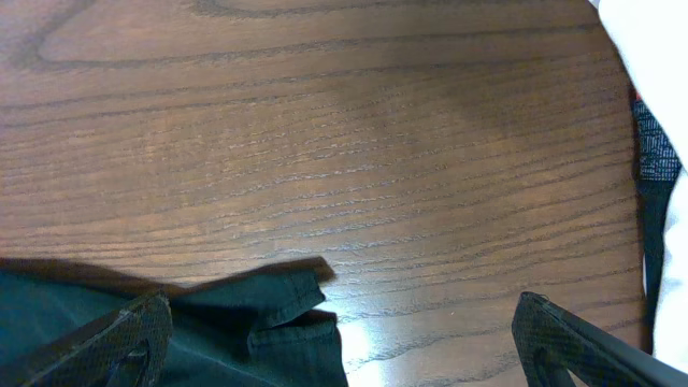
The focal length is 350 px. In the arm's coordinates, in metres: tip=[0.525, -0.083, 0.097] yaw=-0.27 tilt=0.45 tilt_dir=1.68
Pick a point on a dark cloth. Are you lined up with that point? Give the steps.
Dark cloth: at (252, 339)
Where the gripper would land: (373, 250)
Offset right in the picture ~ -0.074 m
Offset up in the picture ~ -0.059 m
Picture right, in the arm's axes = (cos(yaw), sin(yaw)) = (cos(-0.27), sin(-0.27)) = (0.964, -0.267)
Picture up, in the arm's axes = (-sin(yaw), cos(yaw)) = (0.267, 0.964)
Move = offset right * picture right + offset up * picture up = -0.074 * (0.964, -0.267) + (-0.059) * (0.267, 0.964) = (-0.087, -0.037) m
Goal = tip + move = (0.525, -0.083) + (-0.087, -0.037) = (0.438, -0.120) m
Distance to move = sqrt((-0.087)**2 + (-0.037)**2) = 0.095 m
Lined up (within 0.02 m)? 0.095 >= 0.02, so no
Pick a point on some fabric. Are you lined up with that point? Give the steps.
Fabric: at (646, 26)
Where the gripper would land: (373, 250)
Offset right in the picture ~ 0.120 m
Offset up in the picture ~ 0.107 m
Picture right, in the arm's axes = (cos(yaw), sin(yaw)) = (cos(-0.27), sin(-0.27)) = (0.964, -0.267)
Picture up, in the arm's axes = (-sin(yaw), cos(yaw)) = (0.267, 0.964)
Move = offset right * picture right + offset up * picture up = 0.120 * (0.964, -0.267) + 0.107 * (0.267, 0.964) = (0.144, 0.071) m
Goal = tip + move = (0.525, -0.083) + (0.144, 0.071) = (0.669, -0.012) m
Distance to move = sqrt(0.144**2 + 0.071**2) = 0.161 m
Lined up (within 0.02 m)? 0.161 >= 0.02, so no
